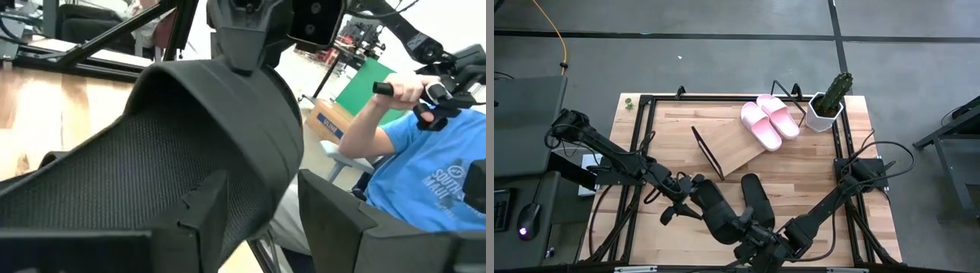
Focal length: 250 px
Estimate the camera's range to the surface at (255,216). Looks like 5.0 inches.
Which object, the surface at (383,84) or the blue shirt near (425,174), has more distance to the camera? The blue shirt near (425,174) is the more distant one.
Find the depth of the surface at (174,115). I'd say 5.6 inches.
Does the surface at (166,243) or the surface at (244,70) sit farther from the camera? The surface at (244,70) is more distant.
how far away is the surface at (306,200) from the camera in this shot It's roughly 3.6 inches from the lens.
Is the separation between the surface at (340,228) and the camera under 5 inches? Yes
